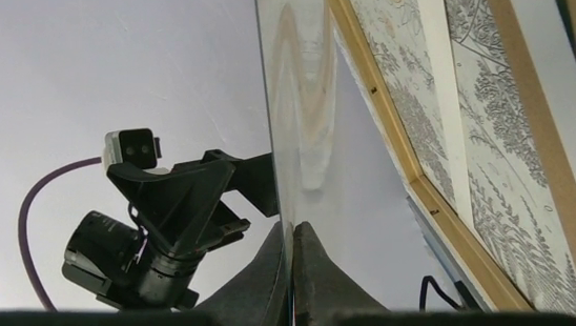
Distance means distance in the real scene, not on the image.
Let me check the distance from the spot at x=89, y=17 to the spot at x=445, y=36.
=> 22.6 inches
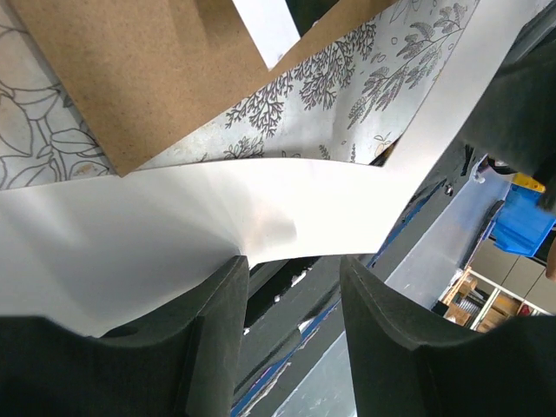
Let me check the distance from the spot at x=425, y=107 to the spot at x=128, y=207.
=> 4.4 inches
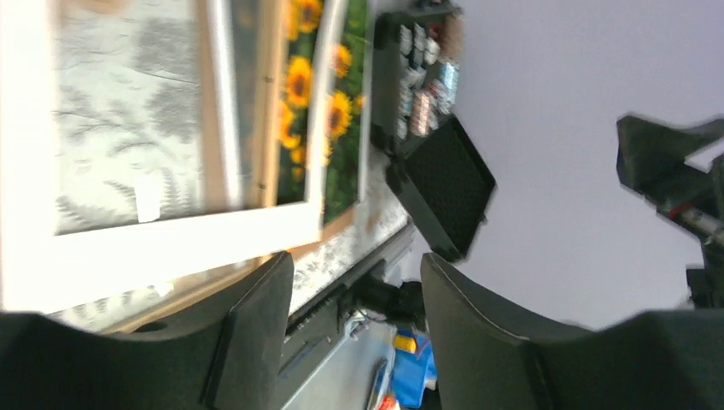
Let me check the distance from the spot at x=166, y=108 to the spot at x=566, y=188.
=> 31.8 inches
